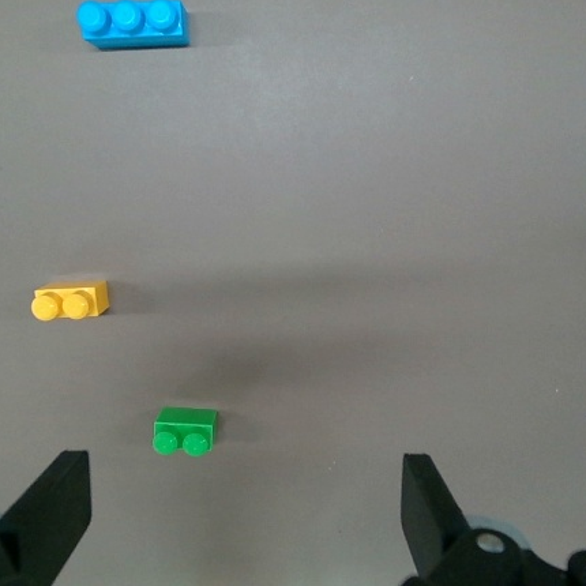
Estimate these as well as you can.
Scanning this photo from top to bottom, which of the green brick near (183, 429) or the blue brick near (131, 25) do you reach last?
the green brick
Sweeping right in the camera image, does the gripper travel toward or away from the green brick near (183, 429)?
away from
